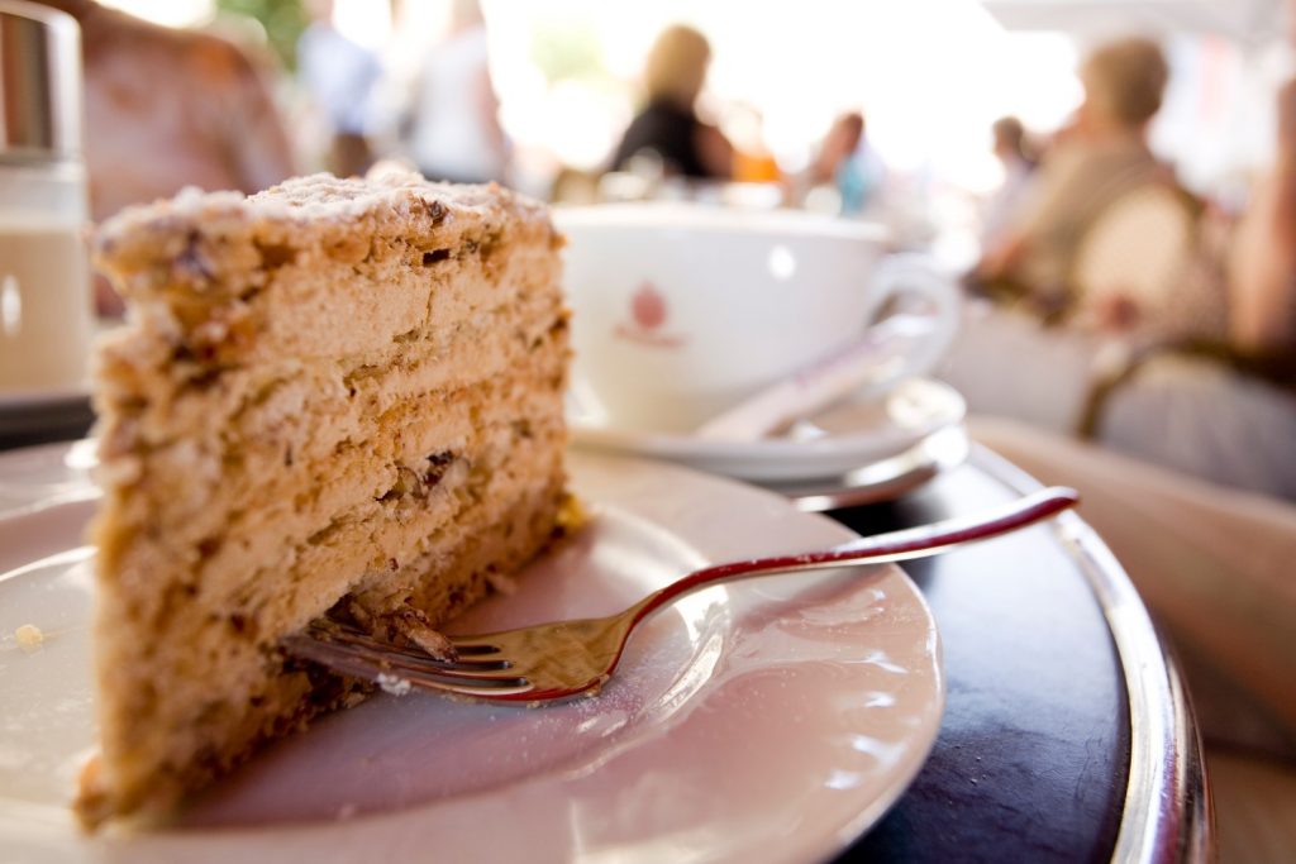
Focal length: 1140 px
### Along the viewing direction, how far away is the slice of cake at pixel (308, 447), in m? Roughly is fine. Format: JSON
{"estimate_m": 0.18}

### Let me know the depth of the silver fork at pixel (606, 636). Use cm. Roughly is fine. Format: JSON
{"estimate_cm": 19}

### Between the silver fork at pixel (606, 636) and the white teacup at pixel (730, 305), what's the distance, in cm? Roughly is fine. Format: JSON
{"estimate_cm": 14}

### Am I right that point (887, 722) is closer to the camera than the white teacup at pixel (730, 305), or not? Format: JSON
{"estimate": true}

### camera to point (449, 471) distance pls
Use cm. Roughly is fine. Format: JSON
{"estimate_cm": 22}

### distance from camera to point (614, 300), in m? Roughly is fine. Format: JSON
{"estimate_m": 0.31}

